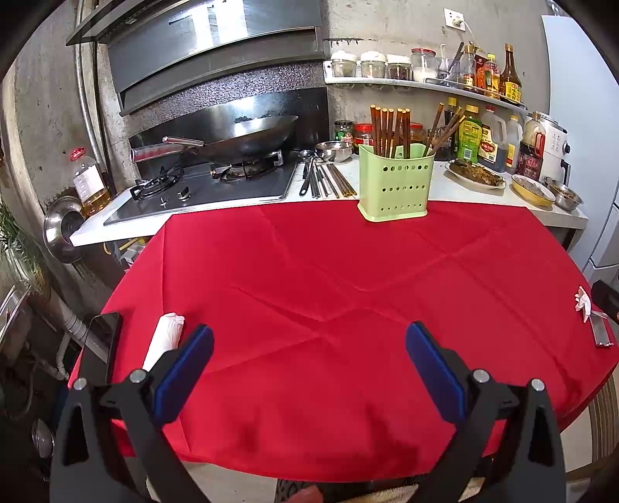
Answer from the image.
In this photo, does the green perforated holder at (395,187) lie less than 20 cm from the point the shot was taken from? Return JSON. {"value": false}
Find the distance between the green perforated holder at (395,187) and the spot at (229,425). (in cm) Return JSON. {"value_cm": 45.6}
please estimate depth for the spot at (135,303)
(in cm) Return JSON. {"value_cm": 35.4}
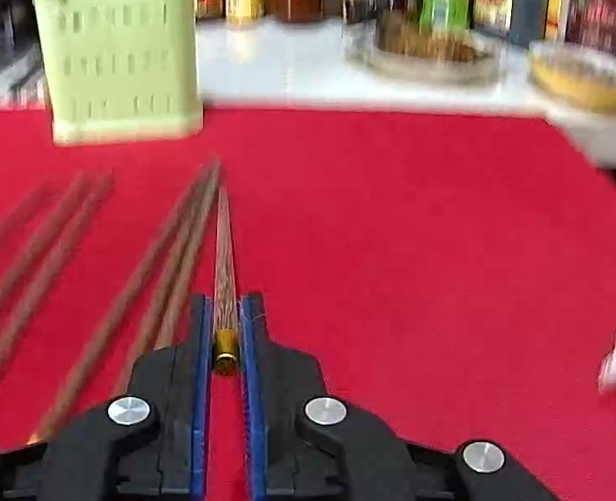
In this photo, does the spot at (209,25) lie less than 100 cm from the point the shot was taken from? Return JSON. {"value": true}
Find the distance between the spot at (572,402) and the spot at (333,186). (in cm) Return JSON. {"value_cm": 23.1}
please estimate depth for the spot at (30,400)
(in cm) Return JSON. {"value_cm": 20.9}
